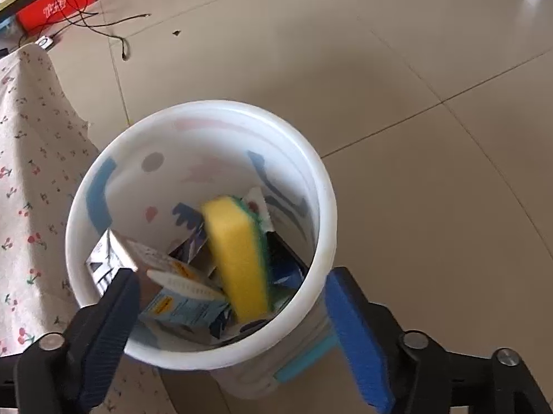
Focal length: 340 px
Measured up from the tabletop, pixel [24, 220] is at 0.000 metres.
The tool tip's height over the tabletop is 0.065 metres.
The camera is 0.195 metres above the tabletop.
